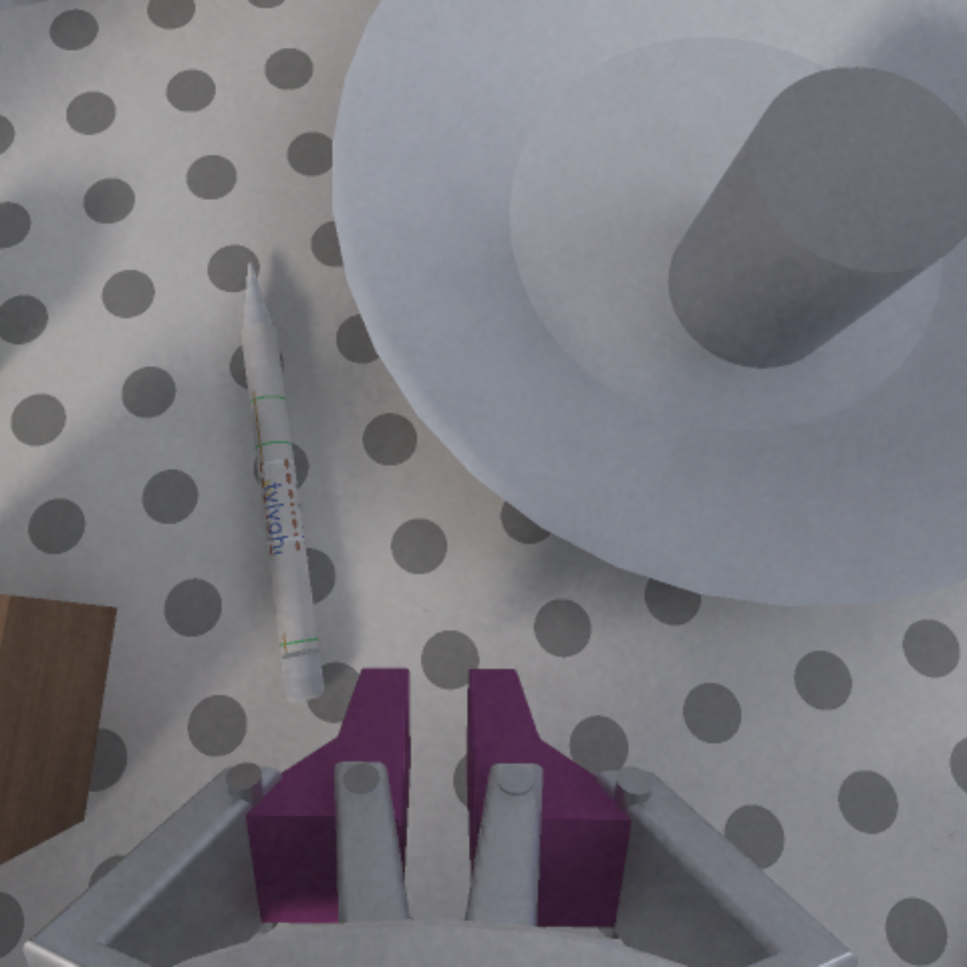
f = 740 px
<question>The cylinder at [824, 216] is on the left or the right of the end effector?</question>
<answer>right</answer>
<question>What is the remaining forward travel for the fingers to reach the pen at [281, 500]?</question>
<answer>roughly 3.9 cm</answer>
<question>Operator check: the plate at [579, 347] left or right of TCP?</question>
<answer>right</answer>
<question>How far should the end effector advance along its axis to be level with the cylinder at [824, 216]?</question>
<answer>roughly 3.4 cm</answer>
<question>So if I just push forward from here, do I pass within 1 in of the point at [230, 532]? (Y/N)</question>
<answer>N</answer>
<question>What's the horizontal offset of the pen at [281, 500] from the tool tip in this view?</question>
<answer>left 3.2 cm</answer>
